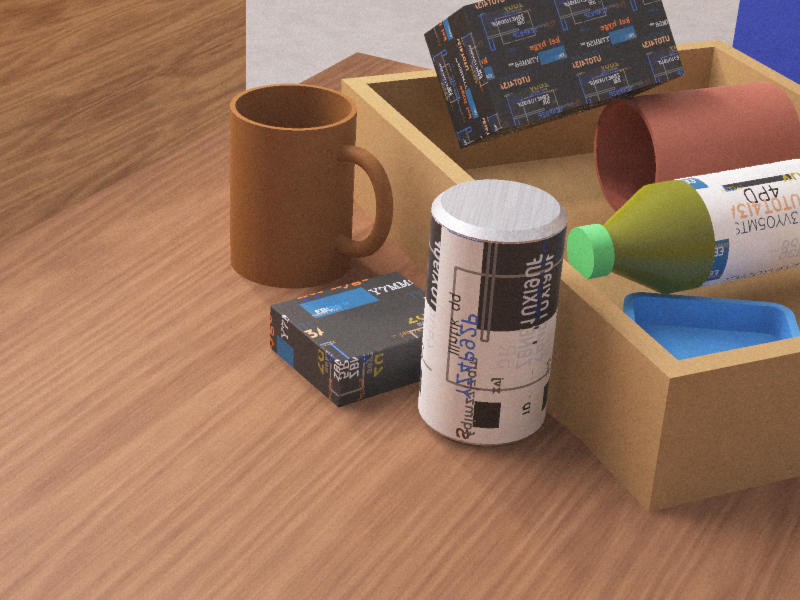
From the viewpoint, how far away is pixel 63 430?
76.1 cm

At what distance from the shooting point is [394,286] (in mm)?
854

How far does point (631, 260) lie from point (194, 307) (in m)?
0.251

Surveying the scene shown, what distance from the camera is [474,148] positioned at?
3.481 feet

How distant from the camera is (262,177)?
2.867 ft

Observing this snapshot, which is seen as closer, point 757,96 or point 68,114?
point 757,96

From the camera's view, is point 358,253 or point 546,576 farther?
point 358,253

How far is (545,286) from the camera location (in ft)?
2.390

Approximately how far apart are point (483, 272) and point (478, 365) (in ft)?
0.167

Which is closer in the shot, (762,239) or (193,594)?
(193,594)

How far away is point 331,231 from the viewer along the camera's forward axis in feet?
2.945

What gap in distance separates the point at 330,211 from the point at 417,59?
3024mm

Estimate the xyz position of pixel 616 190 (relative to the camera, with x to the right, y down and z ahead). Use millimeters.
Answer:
(145, -73, 1014)

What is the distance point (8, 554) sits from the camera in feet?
2.208

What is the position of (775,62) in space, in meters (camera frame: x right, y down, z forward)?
(0.708, -0.448, 2.864)

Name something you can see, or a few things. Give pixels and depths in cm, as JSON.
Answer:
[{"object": "mug", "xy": [691, 135], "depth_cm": 95.6}]

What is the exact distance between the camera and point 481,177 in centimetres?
105.6

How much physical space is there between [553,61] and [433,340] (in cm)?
25.3
